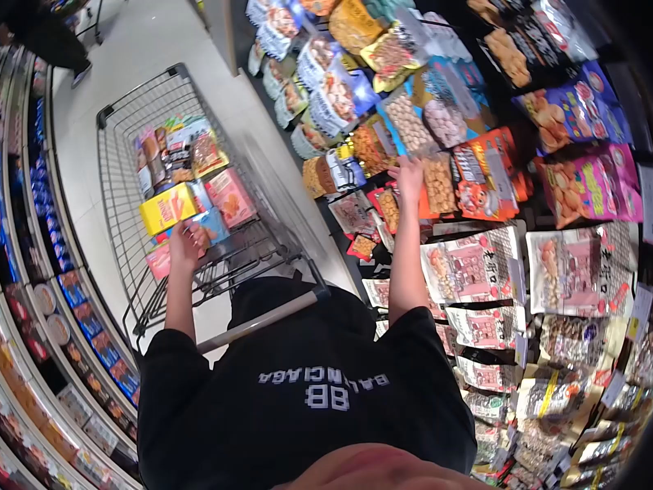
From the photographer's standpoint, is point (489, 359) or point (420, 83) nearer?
point (420, 83)

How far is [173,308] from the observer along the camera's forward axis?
41.7cm

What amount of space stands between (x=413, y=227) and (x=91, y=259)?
178.0cm

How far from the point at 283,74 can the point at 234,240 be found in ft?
2.793

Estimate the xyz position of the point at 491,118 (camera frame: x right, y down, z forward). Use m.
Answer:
(0.362, -0.273, 0.404)

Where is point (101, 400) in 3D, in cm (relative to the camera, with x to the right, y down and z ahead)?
(-121.3, 85.0, 73.8)

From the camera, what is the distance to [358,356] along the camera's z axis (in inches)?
13.70

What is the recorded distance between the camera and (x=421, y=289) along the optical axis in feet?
1.427

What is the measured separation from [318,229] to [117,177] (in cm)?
105.6

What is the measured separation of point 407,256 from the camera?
1.494 ft

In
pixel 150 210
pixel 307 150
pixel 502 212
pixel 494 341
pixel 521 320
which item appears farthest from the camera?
pixel 307 150

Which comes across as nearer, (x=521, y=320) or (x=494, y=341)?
(x=521, y=320)

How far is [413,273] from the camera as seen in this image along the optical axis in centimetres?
44.4

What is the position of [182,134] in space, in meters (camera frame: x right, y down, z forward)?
(-0.502, -0.407, 0.729)

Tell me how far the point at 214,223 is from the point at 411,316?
0.695 meters

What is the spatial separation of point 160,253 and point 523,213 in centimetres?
105.9

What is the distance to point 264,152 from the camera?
4.383ft

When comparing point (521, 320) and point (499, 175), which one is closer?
point (499, 175)

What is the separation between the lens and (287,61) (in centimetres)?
92.0

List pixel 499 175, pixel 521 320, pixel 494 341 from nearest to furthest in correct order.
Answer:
pixel 499 175, pixel 521 320, pixel 494 341

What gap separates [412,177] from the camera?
475 millimetres

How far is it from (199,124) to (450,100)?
33.06 inches

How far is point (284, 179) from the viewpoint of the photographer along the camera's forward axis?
53.33 inches
